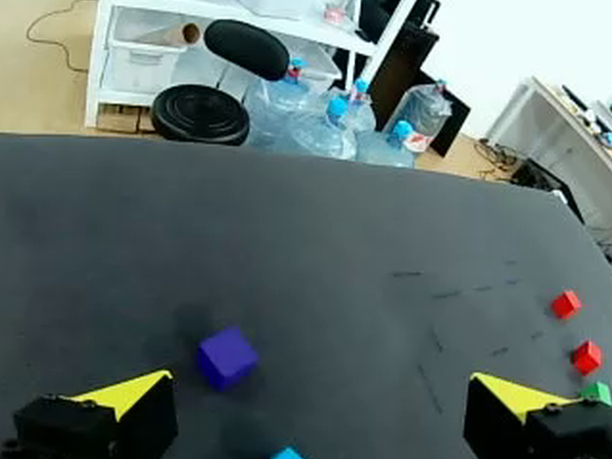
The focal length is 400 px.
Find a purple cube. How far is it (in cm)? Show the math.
Pixel: (227, 356)
Endpoints: (212, 337), (240, 379)
Span in pixels = sqrt((240 - 212)^2 + (379 - 337)^2) = 50 px
Real span: about 3.4 cm
Distance from the camera = focal length * real span / span in pixels = 400 * 3.4 / 50 = 27.2 cm
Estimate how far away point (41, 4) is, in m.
1.987
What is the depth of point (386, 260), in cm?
43.7
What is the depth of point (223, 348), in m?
0.259
